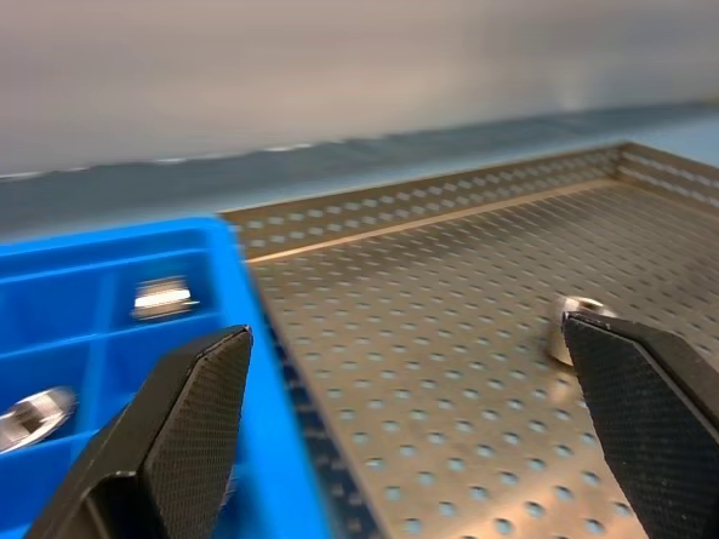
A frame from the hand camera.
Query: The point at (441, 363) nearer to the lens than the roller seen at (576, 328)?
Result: no
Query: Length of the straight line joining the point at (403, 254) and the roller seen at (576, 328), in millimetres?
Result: around 250 millimeters
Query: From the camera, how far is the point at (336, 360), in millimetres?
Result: around 257 millimeters
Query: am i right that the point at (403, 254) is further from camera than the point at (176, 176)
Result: no
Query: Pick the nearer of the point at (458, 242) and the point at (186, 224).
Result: the point at (186, 224)
